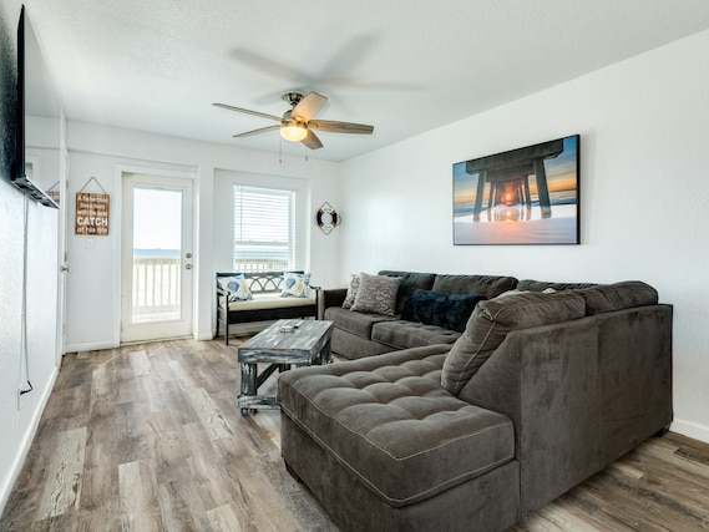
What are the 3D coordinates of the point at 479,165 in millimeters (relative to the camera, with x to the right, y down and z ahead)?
(1154, -936, 3609)

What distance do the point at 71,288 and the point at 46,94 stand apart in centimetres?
241

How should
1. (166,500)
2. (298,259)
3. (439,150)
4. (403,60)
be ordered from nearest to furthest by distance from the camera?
(166,500) → (403,60) → (439,150) → (298,259)

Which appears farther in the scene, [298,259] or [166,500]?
[298,259]

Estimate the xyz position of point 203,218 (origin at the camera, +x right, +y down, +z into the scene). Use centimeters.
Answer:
(-184, -58, 472)

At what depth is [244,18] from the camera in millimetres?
2217

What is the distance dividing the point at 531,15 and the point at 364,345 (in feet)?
8.89

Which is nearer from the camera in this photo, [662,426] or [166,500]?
[166,500]

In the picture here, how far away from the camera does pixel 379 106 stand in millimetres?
3524

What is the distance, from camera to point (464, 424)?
4.58ft

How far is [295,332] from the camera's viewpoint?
2.97m

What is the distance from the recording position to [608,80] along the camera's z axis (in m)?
2.74

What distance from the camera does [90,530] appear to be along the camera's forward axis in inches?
60.2

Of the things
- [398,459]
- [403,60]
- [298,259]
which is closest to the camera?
[398,459]

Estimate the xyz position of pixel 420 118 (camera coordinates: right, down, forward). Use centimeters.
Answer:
(65, -146, 385)

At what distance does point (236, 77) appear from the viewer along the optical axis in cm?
296

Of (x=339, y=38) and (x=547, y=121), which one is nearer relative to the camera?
(x=339, y=38)

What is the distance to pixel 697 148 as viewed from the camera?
234 cm

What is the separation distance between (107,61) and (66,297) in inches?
99.6

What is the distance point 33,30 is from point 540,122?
3431mm

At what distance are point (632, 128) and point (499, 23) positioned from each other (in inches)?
47.1

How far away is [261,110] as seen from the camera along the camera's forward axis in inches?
143

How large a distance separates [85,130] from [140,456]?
358 cm
